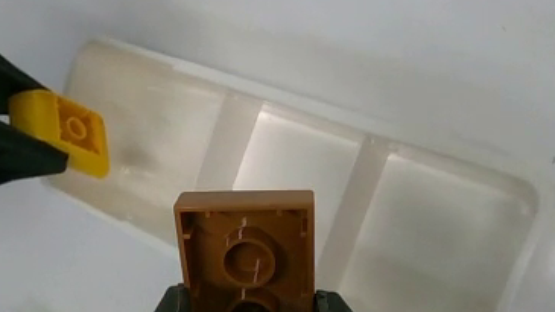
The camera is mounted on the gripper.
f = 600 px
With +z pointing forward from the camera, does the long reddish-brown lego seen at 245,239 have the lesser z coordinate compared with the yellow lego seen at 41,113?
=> Yes
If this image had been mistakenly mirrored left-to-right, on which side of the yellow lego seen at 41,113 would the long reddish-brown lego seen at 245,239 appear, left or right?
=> Left
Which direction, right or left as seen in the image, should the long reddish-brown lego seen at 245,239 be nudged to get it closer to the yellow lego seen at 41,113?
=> Left
